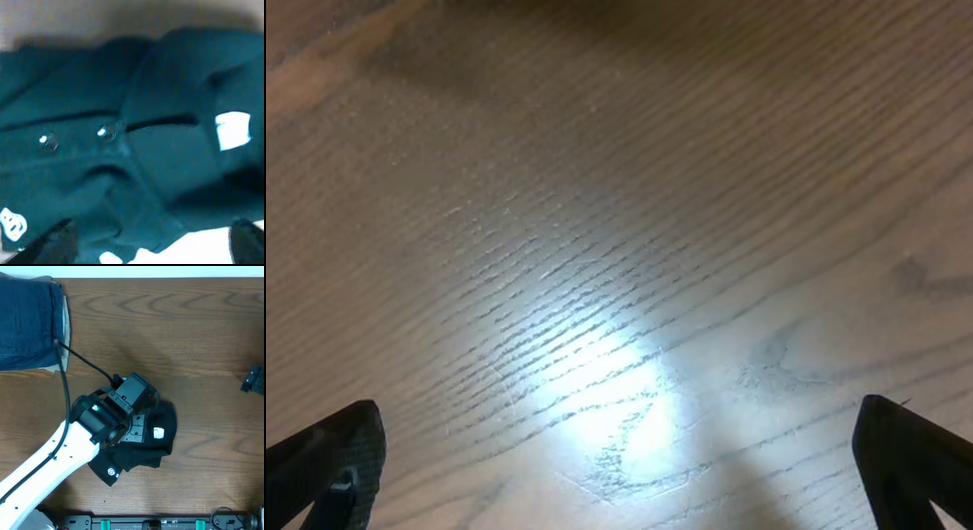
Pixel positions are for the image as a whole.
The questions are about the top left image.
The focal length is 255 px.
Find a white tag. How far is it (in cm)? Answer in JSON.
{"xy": [232, 130], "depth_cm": 21.7}
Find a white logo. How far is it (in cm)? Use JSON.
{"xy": [12, 223], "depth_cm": 19.0}
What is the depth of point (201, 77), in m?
0.197
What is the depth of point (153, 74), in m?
0.185
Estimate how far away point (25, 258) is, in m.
0.063
